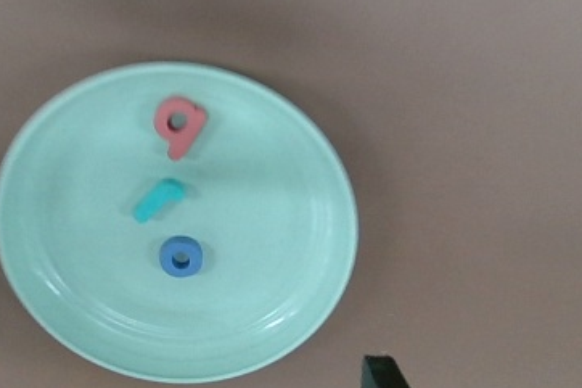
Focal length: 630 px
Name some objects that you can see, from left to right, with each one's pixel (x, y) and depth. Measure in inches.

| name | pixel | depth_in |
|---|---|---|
| turquoise plastic piece | [168, 190] | 13.8 |
| blue ring | [179, 256] | 14.5 |
| red plastic letter | [179, 121] | 13.4 |

